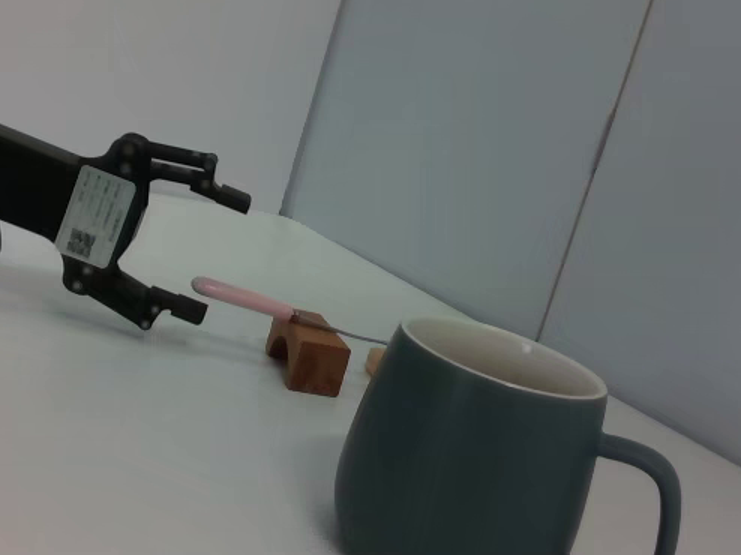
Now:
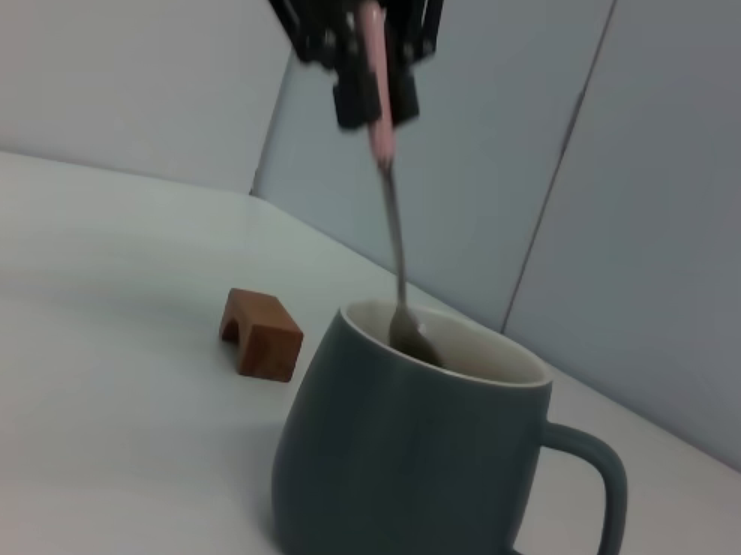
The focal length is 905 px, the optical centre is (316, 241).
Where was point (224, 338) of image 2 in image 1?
[271, 354]
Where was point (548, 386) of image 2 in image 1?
[604, 398]
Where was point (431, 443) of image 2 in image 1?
[495, 453]
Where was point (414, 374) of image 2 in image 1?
[479, 387]
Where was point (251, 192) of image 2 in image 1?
[280, 212]
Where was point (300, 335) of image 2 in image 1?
[347, 351]
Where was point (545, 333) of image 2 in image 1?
[578, 350]
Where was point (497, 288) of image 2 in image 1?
[529, 306]
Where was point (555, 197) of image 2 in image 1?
[587, 216]
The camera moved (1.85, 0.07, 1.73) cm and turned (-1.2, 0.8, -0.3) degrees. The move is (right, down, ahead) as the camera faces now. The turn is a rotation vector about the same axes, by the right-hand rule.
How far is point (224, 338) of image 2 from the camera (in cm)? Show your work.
Match in image 1: (271, 354)
Lens distortion: small
With the camera's turn undone = (271, 354) rotated by (1.2, -0.8, 0.3) degrees = (258, 335)
Disparity in x = 258 - 224 = 34 px
Pixels from centre = 258 - 316 = -58 px
Depth = (focal length · move right - pixels from centre · move ahead) / disparity = (905 · 1.85 - (-58) · 1.73) / 34 = (1674.25 - (-100.34)) / 34 = 1774.59 / 34 = 52.2 cm
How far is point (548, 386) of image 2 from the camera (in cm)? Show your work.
Match in image 1: (604, 398)
Lens distortion: small
With the camera's turn undone = (604, 398) rotated by (1.2, -0.8, 0.3) degrees = (588, 379)
Disparity in x = 588 - 548 = 40 px
Pixels from centre = 588 - 316 = 272 px
Depth = (focal length · move right - pixels from centre · move ahead) / disparity = (905 · 1.85 - 272 · 1.73) / 40 = (1674.25 - 470.56) / 40 = 1203.69 / 40 = 30.1 cm
